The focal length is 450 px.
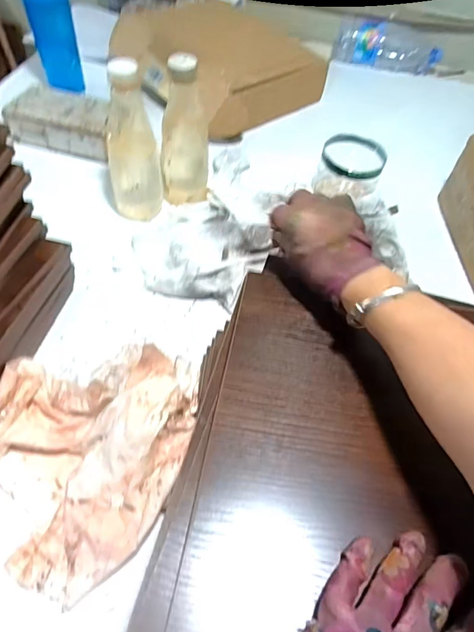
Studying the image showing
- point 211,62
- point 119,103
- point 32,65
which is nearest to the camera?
point 119,103

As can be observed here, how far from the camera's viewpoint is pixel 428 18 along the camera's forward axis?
1097 mm

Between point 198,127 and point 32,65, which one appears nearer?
point 198,127

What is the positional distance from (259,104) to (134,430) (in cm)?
69.2

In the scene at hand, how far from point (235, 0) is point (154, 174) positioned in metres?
0.809

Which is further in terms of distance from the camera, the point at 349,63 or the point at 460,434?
the point at 349,63

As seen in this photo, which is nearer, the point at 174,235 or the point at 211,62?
the point at 174,235

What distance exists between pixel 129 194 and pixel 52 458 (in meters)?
0.387

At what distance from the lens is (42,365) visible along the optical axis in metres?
0.550

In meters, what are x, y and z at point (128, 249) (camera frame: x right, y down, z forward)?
(-0.169, -0.104, 0.697)

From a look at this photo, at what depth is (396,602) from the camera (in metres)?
0.277

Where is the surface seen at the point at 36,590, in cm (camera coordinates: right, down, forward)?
(-18.4, 25.1, 41.3)

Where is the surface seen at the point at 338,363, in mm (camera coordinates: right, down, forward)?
(93, 44, 414)

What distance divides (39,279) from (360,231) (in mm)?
368

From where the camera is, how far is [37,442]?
1.538 ft

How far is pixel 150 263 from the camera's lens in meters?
0.676

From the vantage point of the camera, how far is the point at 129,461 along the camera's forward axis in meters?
0.446

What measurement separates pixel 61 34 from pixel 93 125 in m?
0.249

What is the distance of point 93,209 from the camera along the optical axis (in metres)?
0.755

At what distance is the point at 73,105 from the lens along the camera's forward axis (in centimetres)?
82.0

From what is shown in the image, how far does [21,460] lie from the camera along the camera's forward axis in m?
0.484

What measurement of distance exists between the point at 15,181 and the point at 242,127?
0.510 m

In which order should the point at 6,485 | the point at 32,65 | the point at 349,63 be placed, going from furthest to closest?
1. the point at 349,63
2. the point at 32,65
3. the point at 6,485
